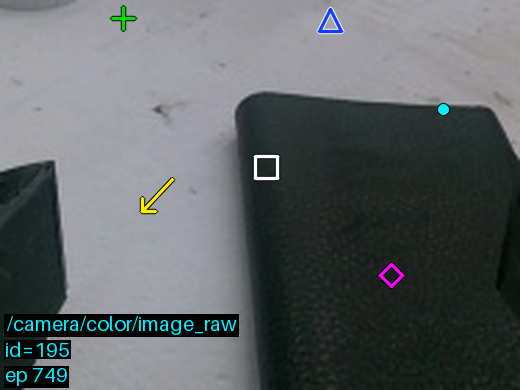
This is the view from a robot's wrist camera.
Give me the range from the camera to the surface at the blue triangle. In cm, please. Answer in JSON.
{"estimate_cm": 28.9}
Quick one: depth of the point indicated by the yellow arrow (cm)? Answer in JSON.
{"estimate_cm": 18.1}
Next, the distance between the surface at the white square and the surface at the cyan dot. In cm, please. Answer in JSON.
{"estimate_cm": 7.5}
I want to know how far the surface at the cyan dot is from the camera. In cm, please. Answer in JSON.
{"estimate_cm": 21.7}
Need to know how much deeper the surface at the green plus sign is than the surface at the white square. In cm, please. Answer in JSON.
{"estimate_cm": 8.1}
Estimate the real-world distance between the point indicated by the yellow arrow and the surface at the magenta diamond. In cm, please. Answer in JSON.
{"estimate_cm": 7.5}
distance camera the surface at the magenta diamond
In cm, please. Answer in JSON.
{"estimate_cm": 16.0}
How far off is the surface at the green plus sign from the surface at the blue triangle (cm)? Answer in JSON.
{"estimate_cm": 9.8}
